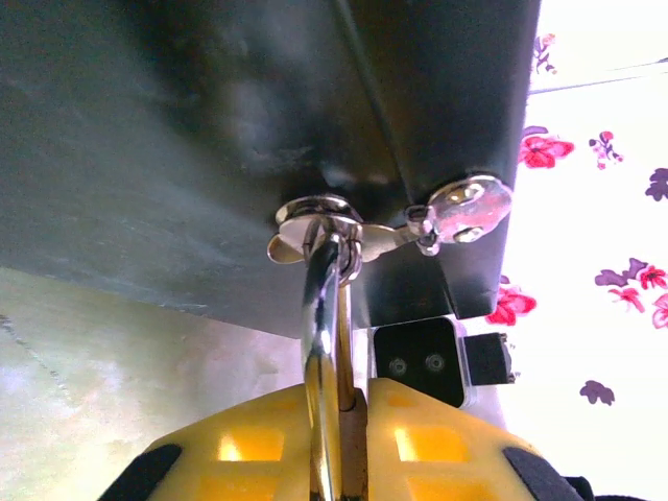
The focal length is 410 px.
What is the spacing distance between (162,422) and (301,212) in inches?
4.45

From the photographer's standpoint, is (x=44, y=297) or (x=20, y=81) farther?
(x=44, y=297)

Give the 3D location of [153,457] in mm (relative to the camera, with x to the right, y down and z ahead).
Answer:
(-27, 31, 61)

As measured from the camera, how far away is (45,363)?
104 mm

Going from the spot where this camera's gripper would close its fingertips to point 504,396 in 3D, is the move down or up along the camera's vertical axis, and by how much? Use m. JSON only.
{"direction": "down", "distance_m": 0.190}

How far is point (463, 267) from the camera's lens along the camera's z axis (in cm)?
11.1

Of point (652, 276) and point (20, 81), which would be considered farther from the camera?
point (652, 276)

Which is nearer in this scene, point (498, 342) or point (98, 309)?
point (98, 309)

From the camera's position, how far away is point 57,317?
0.108 metres

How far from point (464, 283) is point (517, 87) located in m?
0.084

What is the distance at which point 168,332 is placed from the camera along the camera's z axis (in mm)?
147

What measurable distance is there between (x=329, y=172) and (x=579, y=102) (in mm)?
811

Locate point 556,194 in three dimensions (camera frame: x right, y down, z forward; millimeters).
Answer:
(371, -92, 678)

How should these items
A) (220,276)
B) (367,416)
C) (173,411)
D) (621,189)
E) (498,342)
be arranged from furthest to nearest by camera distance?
(621,189) → (498,342) → (173,411) → (220,276) → (367,416)

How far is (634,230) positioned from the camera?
62.6cm

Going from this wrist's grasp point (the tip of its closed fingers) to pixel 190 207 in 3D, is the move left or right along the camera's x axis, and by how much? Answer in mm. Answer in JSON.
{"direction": "left", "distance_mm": 25}

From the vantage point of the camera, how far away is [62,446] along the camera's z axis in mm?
107

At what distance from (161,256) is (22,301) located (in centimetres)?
4.6

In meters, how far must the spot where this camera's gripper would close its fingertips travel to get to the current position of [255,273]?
0.031

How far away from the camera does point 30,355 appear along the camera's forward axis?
0.101 m

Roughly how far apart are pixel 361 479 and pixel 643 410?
26.24 inches

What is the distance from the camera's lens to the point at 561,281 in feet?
2.089

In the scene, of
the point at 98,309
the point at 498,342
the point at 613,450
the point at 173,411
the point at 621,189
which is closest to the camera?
the point at 98,309

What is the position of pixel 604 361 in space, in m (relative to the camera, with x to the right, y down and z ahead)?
(0.391, 0.161, 0.586)

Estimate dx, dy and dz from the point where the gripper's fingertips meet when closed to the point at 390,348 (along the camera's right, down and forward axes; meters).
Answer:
(0.026, 0.017, 0.100)

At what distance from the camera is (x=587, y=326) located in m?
0.607

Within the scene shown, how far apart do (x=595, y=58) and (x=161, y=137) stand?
2.648 ft
